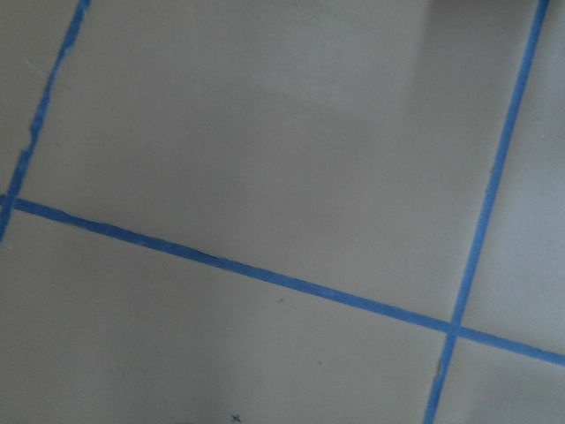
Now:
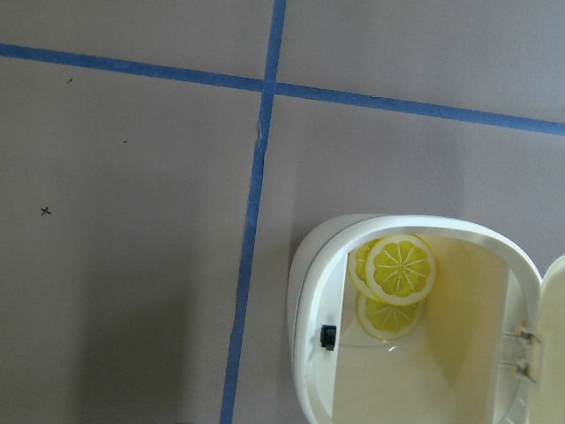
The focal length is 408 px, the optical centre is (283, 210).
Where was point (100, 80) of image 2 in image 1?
[307, 304]
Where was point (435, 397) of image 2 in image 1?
out of view
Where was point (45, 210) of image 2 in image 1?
[236, 418]
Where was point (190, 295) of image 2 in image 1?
out of view
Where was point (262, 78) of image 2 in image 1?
[449, 320]
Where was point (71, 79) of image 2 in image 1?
[281, 300]
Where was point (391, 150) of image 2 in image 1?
[549, 399]
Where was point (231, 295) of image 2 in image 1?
out of view
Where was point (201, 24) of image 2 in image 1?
[404, 265]
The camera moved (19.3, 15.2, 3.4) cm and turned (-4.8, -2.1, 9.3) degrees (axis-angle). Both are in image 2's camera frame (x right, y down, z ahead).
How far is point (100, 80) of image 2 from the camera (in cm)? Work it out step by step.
In image 1: (307, 304)
Lens distortion: small
With the camera's turn undone = (307, 304) rotated by (4.8, 2.1, -9.3) degrees = (333, 263)
Parallax in x = 333 - 100 = 233 px
Pixels from centre = 333 - 283 = 50 px
Depth = (focal length * move right - pixels from centre * move ahead) / parallax = (408 * 19.3 - 50 * 3.4) / 233 = (7874.4 - 170) / 233 = 7704.4 / 233 = 33.1 cm
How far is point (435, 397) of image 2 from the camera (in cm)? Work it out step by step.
In image 1: out of view, so can't triangulate
Depth: about 29.6 cm
